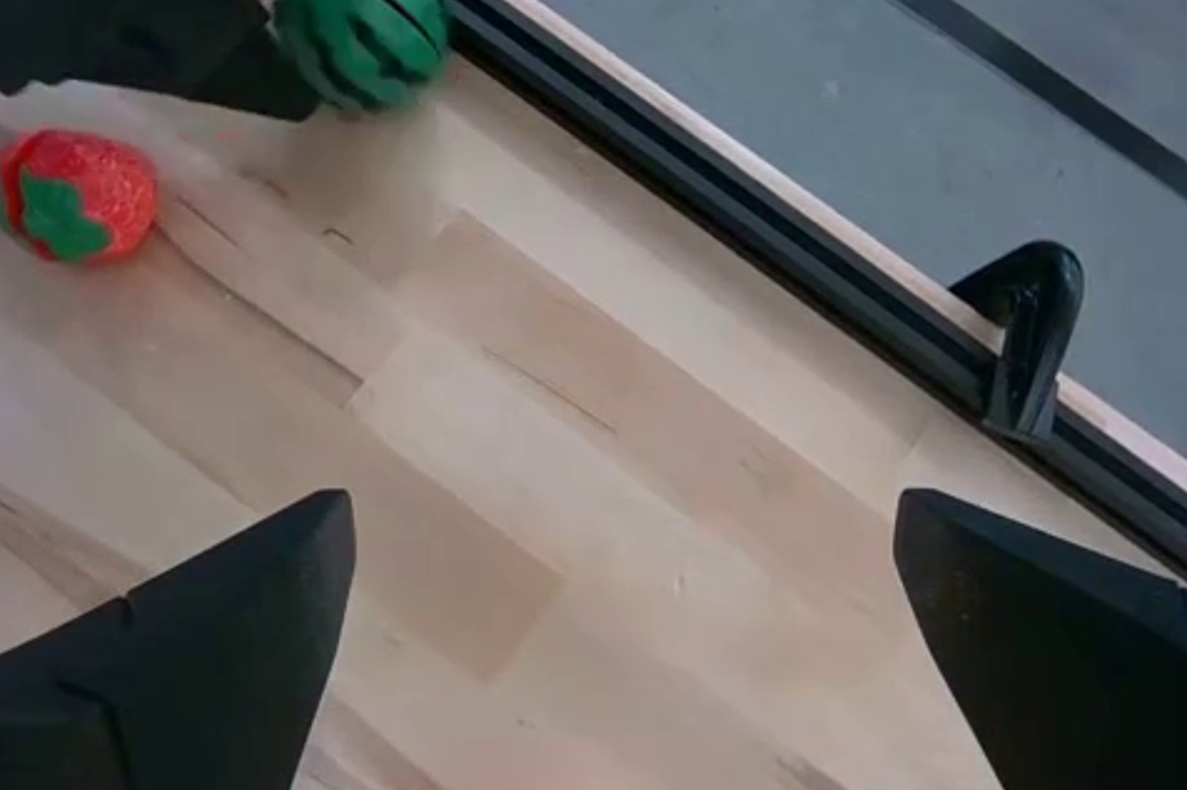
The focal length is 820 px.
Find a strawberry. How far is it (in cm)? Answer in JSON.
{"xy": [73, 198], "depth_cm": 25.2}
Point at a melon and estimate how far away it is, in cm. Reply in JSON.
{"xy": [360, 21], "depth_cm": 26.4}
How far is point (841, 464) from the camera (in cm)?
30.3
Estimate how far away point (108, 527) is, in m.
0.262
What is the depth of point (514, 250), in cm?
30.7
